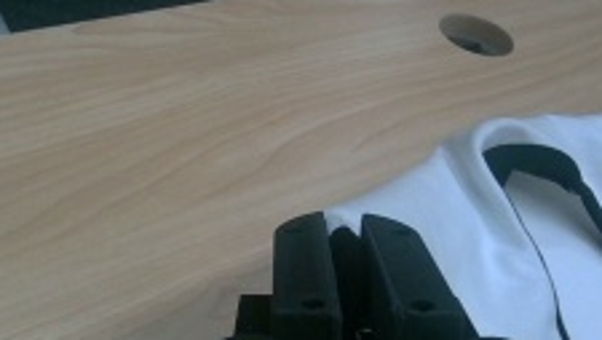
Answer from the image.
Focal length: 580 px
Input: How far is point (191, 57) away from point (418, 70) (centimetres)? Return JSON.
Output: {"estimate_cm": 12.9}
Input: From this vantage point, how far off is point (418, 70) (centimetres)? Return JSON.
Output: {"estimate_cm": 34.2}
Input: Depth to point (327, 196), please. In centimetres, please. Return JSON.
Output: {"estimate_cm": 25.4}
